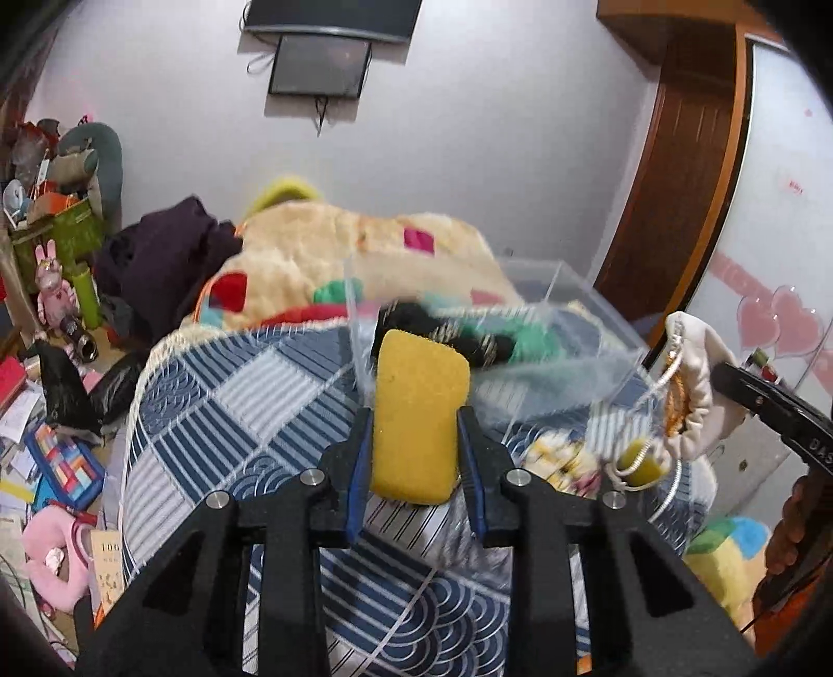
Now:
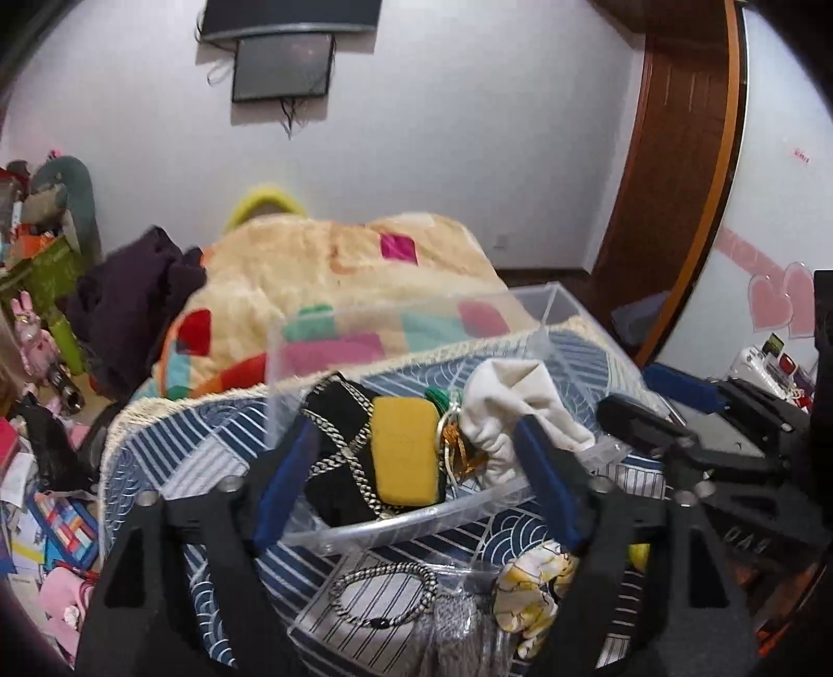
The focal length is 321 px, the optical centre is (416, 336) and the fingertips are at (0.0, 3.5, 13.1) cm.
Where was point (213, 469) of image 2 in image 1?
[266, 377]
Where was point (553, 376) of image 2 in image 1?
[552, 334]
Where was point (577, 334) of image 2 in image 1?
[576, 313]
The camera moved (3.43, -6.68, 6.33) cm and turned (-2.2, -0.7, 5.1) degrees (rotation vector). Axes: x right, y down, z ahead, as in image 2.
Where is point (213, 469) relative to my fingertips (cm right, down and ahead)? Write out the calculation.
In image 1: (266, 377)
Lens distortion: too large to triangulate
Depth by eye ~ 19.3 cm
Right of the camera ~ -15.6 cm
Down from the camera ~ 10.2 cm
Offset = (right, down, depth) - fingertips = (-15.6, 10.2, 19.3) - (0.0, 3.5, 13.1) = (-15.6, 6.7, 6.2) cm
Would closing now pinch that exact spot? no
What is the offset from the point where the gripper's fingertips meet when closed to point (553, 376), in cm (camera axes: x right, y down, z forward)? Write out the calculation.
In image 1: (552, 334)
Lens distortion: small
Corrected for the turn = (552, 334) rotated by (2.2, 0.7, -5.1) degrees = (556, 309)
Shift in y = 309 - 376 = -67 px
Pixels from centre = 309 - 336 = -27 px
Depth = (focal length * move down - pixels from centre * move ahead) / shift = (321 * (-6.68) - (-27) * 6.33) / (-67) = (-2144.28 - (-170.91)) / (-67) = -1973.37 / (-67) = 29.5 cm
Right of the camera ~ 13.4 cm
Down from the camera ~ 4.0 cm
Offset = (right, down, depth) - fingertips = (13.4, 4.0, 29.5) - (0.0, 3.5, 13.1) = (13.4, 0.5, 16.4) cm
Would closing now pinch that exact spot? no
